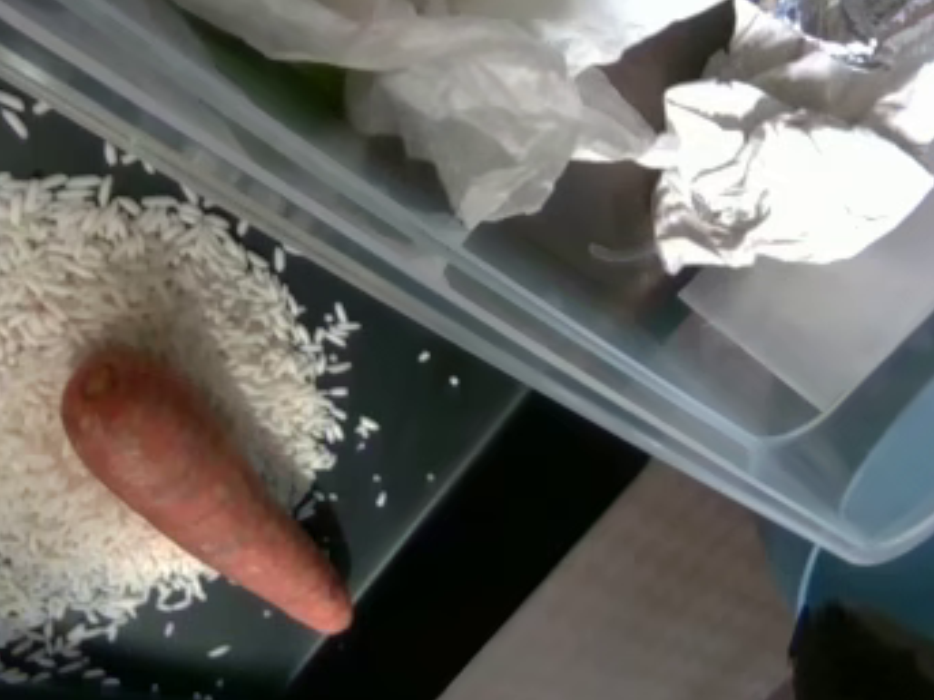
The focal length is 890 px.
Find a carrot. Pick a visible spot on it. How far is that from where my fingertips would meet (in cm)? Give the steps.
Where the fingertips would meet: pixel (370, 649), depth ≈ 9.5 cm
Carrot: pixel (151, 445), depth ≈ 18.1 cm
Ahead = object depth - fingertip depth = 18.1 - 9.5 = 8.6 cm
Right of the fingertips ≈ -4.6 cm
Down from the fingertips ≈ -1.1 cm
Distance = sqrt(ahead^2 + right^2 + down^2) = sqrt(8.6^2 + (-4.6)^2 + (-1.1)^2) = 9.8 cm
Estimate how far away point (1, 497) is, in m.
0.209
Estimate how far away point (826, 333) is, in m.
0.224
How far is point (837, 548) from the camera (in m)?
0.182
